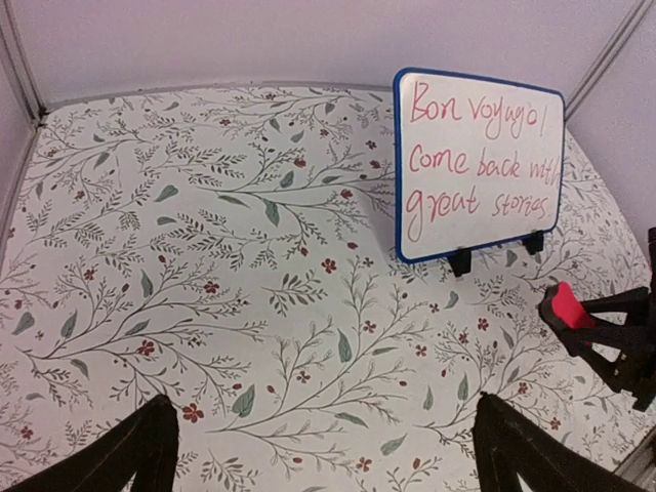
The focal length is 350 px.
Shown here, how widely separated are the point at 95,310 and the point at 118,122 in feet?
0.93

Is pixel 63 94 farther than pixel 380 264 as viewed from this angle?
Yes

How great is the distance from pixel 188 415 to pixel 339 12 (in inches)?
21.92

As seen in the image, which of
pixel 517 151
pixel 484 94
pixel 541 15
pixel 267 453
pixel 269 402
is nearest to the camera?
pixel 267 453

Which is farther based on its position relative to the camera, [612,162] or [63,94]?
[612,162]

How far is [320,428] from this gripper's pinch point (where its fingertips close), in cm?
23.1

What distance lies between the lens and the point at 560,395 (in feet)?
1.14

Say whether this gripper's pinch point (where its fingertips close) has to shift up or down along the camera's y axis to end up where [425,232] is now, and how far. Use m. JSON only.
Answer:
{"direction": "up", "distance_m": 0.062}

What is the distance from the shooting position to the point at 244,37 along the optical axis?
459 millimetres

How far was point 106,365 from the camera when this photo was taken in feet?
0.90

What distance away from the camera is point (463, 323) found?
37.6cm

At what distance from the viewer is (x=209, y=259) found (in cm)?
35.4

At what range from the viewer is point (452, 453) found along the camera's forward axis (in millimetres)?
296

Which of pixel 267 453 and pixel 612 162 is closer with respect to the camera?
pixel 267 453

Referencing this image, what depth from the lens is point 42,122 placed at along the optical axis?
1.329 ft

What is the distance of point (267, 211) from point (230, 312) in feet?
0.42

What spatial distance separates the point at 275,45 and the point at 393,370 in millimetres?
485

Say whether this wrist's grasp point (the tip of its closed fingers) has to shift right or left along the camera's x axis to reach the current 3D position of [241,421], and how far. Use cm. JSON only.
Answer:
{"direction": "left", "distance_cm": 7.5}

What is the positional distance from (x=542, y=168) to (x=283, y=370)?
42.1 cm

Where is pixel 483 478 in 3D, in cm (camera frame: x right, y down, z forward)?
(4.7, 7.0, 8.0)

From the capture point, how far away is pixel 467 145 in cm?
36.2

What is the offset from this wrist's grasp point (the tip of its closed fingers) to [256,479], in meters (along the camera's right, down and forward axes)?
(-0.060, 0.157, 0.161)

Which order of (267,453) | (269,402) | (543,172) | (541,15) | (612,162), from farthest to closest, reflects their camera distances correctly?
(612,162) > (541,15) > (543,172) > (269,402) > (267,453)

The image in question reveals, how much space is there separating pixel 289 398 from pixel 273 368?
1.27 inches

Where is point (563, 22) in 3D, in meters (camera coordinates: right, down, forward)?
(0.489, -0.450, 0.502)

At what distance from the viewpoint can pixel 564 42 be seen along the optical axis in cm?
55.0

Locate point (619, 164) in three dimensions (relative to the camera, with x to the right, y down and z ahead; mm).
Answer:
(713, -186, 623)
